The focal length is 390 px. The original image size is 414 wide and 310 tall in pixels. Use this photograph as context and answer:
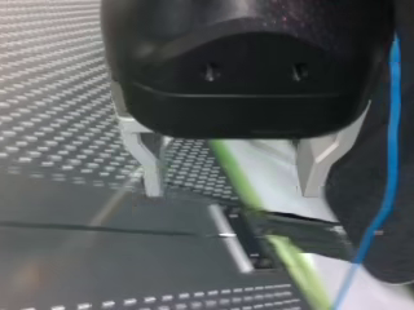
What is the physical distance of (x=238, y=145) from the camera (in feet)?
2.415

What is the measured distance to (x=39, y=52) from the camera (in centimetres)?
49.0

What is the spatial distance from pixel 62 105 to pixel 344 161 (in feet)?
2.164

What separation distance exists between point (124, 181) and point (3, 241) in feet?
0.514

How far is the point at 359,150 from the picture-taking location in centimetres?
86.5

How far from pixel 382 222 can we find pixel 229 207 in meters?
0.406

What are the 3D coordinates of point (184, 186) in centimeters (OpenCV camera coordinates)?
(-2.8, 3.9, 48.4)

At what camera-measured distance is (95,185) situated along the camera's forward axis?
0.372 meters

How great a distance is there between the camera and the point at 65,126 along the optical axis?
0.411m

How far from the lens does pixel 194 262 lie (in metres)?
0.387

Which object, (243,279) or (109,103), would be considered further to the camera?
(109,103)

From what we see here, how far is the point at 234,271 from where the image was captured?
42.3 centimetres

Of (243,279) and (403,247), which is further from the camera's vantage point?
(403,247)

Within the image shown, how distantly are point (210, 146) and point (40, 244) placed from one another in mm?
378

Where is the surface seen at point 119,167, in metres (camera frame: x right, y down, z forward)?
(-0.094, 0.013, 0.423)

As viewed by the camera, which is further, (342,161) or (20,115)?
(342,161)

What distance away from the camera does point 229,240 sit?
18.19 inches
